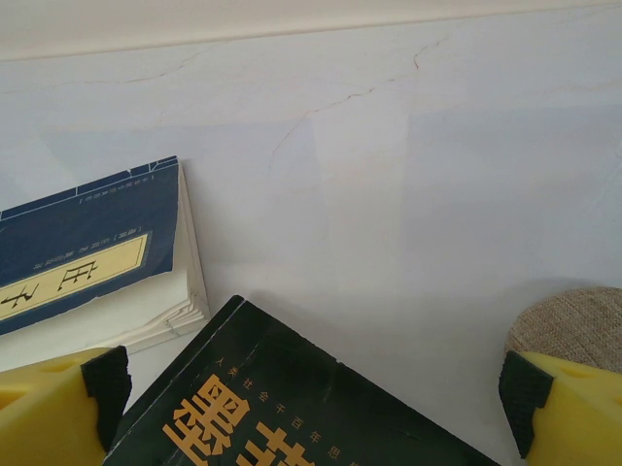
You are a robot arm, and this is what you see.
[request] How far off is the spot at pixel (380, 99) from whoever took this picture? [m]
[reply] 0.282
[request] Length of the straight line joining the spot at pixel (267, 321) and the spot at pixel (360, 192)? [m]
[reply] 0.098
[request] What's the camera's distance to the spot at pixel (152, 91)? [m]
[reply] 0.337
[request] If you stretched a string from the spot at pixel (152, 91) straight to the spot at pixel (96, 45), how long would it be? [m]
[reply] 0.167
[request] Say the depth of the spot at pixel (267, 321). [m]
[reply] 0.166
[request] Is it the spot at pixel (557, 253) or the spot at pixel (42, 236) that's closer to the camera?
[reply] spot at pixel (557, 253)
[request] Estimate the distance from the camera to the spot at pixel (360, 192). [m]
[reply] 0.224
[request] Estimate depth: the spot at pixel (96, 45). [m]
[reply] 0.432
